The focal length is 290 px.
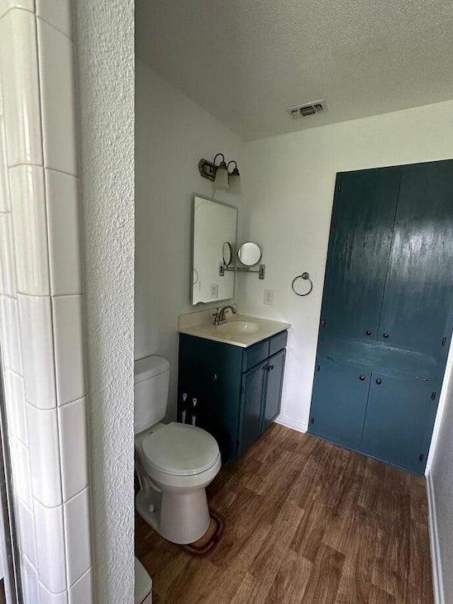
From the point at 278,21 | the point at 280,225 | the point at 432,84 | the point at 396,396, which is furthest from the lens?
the point at 280,225

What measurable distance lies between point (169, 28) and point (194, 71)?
302 millimetres

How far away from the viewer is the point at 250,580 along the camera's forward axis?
126cm

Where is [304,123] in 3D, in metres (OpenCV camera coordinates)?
(0.56, -1.27, 2.10)

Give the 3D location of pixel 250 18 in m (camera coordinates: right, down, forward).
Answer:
(0.10, -1.18, 1.24)

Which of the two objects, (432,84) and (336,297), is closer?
(432,84)

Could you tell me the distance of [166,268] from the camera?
1.86 meters

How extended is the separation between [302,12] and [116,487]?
1.76m

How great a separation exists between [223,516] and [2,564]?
1305 mm

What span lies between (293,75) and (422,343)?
1.78 m

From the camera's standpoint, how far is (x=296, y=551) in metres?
1.40

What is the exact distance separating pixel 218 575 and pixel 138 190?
6.32 feet

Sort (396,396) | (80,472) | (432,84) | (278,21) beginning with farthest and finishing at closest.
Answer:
(396,396)
(432,84)
(278,21)
(80,472)

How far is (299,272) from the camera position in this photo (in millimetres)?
2313

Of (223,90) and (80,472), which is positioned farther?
(223,90)

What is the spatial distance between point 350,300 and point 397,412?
2.77 feet

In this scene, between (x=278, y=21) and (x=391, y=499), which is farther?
(x=391, y=499)

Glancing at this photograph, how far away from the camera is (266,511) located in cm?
162

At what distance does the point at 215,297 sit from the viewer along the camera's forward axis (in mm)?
2300

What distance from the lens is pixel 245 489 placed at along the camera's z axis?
1.77m

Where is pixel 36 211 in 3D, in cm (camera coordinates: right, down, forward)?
(-27, -13, 41)

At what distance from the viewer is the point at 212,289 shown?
7.39ft

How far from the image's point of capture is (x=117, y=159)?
1.71 ft
